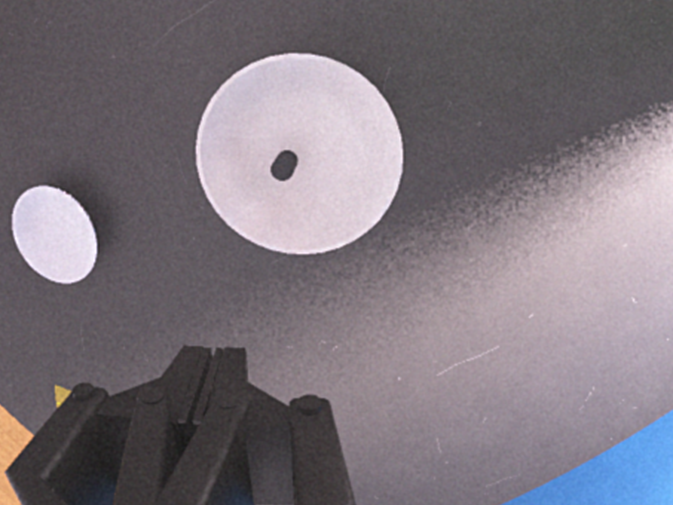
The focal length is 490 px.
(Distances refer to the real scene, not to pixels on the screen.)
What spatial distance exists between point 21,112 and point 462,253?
1.331 ft

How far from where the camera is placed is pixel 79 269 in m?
0.401

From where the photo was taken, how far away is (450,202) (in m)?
0.376

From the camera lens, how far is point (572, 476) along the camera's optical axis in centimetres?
50.7

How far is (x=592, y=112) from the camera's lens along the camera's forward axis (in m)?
0.336

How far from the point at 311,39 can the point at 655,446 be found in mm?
563

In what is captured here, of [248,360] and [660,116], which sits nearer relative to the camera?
[660,116]

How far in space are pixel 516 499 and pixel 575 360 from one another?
230 millimetres

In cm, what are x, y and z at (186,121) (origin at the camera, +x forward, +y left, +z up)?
(35.7, 11.7, 10.3)

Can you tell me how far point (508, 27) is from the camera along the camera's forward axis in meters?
0.314

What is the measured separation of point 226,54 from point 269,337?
9.90 inches

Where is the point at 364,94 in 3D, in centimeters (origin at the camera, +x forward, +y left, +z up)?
(31.7, -1.9, 10.7)

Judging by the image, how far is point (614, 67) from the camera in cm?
31.9

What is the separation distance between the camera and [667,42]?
304mm

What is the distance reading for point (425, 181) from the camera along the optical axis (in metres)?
0.370
